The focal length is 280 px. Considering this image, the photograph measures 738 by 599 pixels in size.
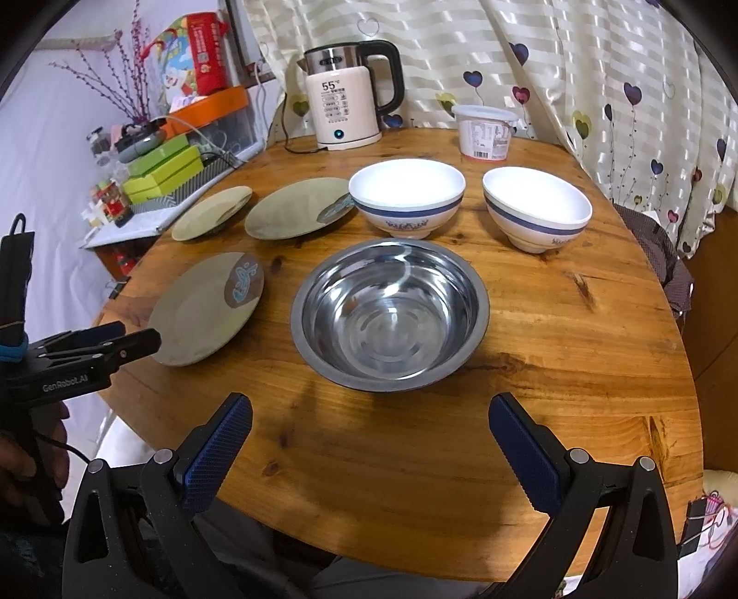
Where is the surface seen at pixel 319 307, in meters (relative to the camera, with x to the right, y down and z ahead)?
(-0.034, -0.004, 0.198)

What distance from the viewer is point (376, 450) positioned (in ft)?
0.51

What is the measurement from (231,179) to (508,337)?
23.82 inches

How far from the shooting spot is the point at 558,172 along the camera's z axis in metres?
0.37

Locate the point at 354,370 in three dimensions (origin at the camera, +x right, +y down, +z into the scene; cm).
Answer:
(-0.9, 3.7, 18.1)

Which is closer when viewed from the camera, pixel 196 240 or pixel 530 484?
pixel 530 484

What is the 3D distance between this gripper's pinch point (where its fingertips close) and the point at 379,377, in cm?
5.2

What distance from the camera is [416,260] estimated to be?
212 mm

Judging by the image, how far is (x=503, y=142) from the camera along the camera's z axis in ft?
1.21

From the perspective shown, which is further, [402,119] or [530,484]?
[402,119]

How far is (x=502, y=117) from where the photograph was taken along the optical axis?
1.073ft

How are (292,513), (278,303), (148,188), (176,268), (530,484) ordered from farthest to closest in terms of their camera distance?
(148,188)
(176,268)
(278,303)
(292,513)
(530,484)

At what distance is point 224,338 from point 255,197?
0.30 metres

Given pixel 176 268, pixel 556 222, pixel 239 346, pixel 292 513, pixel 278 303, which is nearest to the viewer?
pixel 292 513

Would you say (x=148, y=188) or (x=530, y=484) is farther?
(x=148, y=188)

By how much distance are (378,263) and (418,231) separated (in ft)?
0.18

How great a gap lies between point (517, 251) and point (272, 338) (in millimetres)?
242

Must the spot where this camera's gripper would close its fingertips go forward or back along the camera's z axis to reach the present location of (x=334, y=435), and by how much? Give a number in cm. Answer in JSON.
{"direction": "forward", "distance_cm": 3.6}

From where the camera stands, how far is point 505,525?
0.366 ft

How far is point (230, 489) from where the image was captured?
14.5cm

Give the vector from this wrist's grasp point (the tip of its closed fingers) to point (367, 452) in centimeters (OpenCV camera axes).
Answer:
(-0.1, 4.7, 2.7)

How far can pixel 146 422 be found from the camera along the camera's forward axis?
18.2 centimetres

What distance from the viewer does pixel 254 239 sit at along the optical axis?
32.7 centimetres

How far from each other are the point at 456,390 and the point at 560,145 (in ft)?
2.25

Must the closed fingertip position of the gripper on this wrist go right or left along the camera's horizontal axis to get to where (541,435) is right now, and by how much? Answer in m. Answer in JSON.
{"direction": "right", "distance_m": 0.054}

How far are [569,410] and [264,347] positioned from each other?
234 millimetres

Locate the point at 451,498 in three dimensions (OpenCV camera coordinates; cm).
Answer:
(4.6, 10.4, 12.9)
